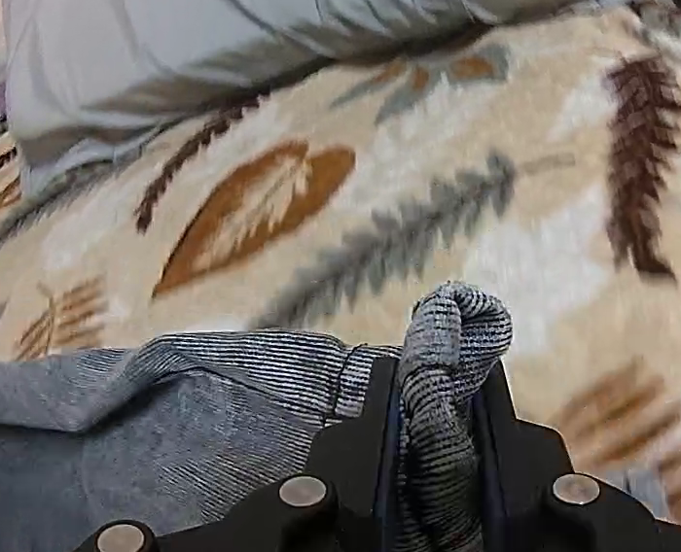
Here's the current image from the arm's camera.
The distance from the surface at column 565, row 25 to the surface at column 260, row 246 is 31 centimetres.
The distance from the surface at column 536, row 407 to the surface at column 518, row 16 is 35 centimetres.
Between the surface at column 565, row 25 and the surface at column 598, row 381, the one more in the foreground is the surface at column 598, row 381.
The estimated depth of the surface at column 260, row 246 from the camera is 40 centimetres.
Measured point to point, the surface at column 623, row 323 and the surface at column 321, row 296 are 17 centimetres apart.
The surface at column 518, row 16 appears at a camera distance of 46 centimetres.
